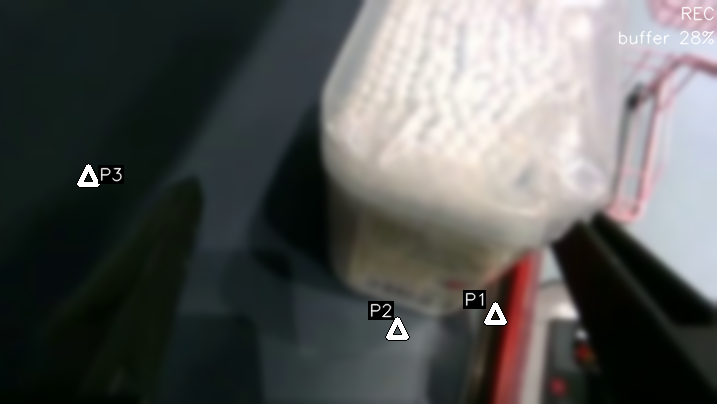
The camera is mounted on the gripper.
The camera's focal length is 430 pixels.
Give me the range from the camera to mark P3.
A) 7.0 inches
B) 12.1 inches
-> A)
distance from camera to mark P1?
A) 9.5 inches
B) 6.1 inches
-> B)
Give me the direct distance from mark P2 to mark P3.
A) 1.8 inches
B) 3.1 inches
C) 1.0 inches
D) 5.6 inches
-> D)
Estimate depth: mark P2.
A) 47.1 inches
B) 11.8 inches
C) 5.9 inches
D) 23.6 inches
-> C)
